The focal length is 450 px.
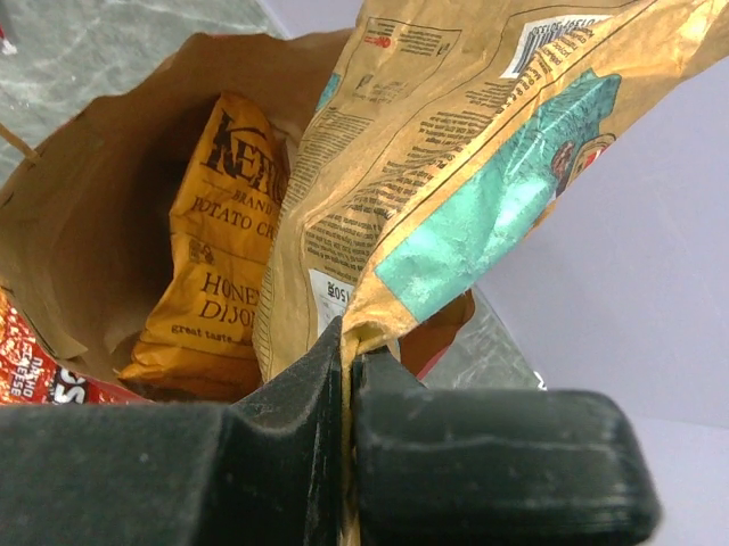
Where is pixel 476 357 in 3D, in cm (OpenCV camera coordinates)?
(16.0, 13.6, 69.1)

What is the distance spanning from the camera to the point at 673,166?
414mm

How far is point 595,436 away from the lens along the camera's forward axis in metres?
0.032

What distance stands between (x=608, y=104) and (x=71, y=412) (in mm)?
148

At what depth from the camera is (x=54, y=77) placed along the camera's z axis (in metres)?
0.433

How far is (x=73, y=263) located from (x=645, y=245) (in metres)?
0.533

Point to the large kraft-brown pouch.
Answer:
(456, 149)

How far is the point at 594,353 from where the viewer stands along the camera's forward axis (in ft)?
2.110

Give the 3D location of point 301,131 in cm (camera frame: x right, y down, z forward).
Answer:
(-7.4, -14.2, 45.9)

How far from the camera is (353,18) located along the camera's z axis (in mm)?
509

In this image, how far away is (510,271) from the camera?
2.121 feet

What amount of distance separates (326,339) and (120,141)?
25.5 cm

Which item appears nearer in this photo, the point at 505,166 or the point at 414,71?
the point at 505,166

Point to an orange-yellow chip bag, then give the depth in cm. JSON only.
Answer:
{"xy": [218, 251], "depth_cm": 41.1}

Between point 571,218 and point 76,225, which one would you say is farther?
point 571,218

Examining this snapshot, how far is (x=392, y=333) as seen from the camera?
0.375 feet

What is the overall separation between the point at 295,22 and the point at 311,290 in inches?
20.10

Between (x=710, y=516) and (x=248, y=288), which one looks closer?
(x=248, y=288)

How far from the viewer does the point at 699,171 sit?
0.400 metres
